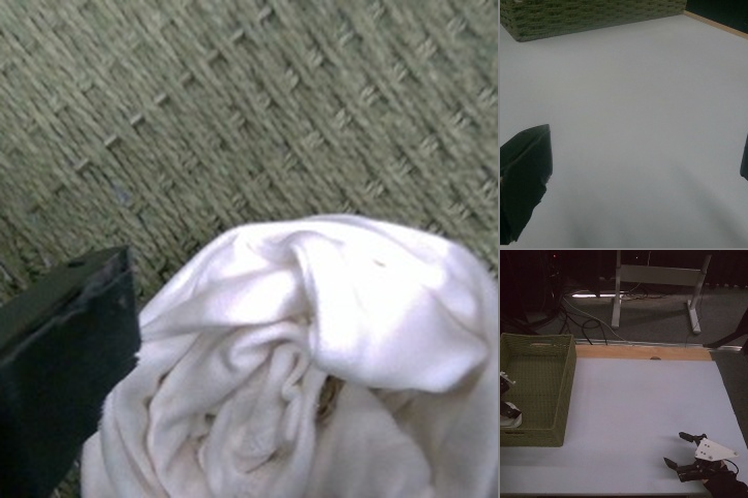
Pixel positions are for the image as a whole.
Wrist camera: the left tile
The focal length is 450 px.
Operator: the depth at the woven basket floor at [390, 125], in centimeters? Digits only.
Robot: 15.3
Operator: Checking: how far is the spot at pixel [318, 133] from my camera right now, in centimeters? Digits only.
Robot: 15.8
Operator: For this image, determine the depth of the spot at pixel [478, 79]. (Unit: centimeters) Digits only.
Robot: 14.6
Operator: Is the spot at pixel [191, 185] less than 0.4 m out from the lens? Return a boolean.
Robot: true
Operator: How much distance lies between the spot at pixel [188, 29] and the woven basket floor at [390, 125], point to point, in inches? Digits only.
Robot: 3.2
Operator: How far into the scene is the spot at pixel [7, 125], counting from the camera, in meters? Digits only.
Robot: 0.179
